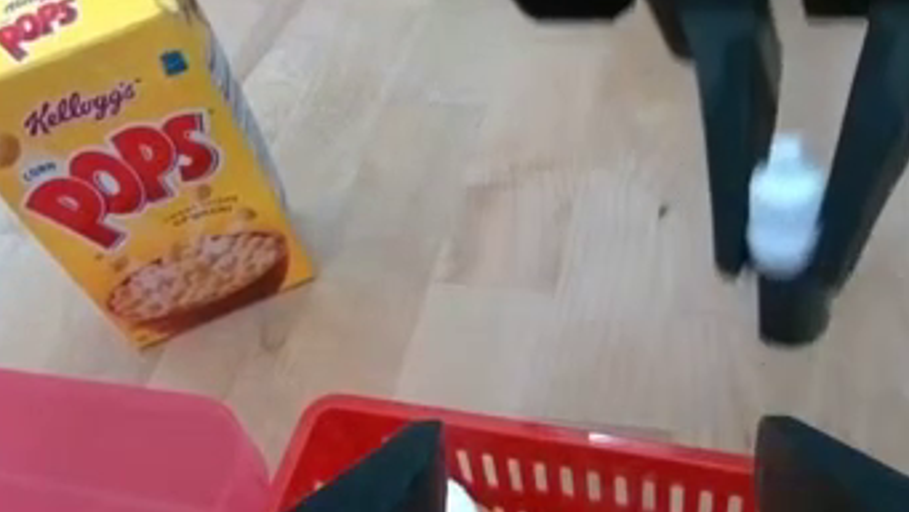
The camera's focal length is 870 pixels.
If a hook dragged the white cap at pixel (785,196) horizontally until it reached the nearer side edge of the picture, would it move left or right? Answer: right
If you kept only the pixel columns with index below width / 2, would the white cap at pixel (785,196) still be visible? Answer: no
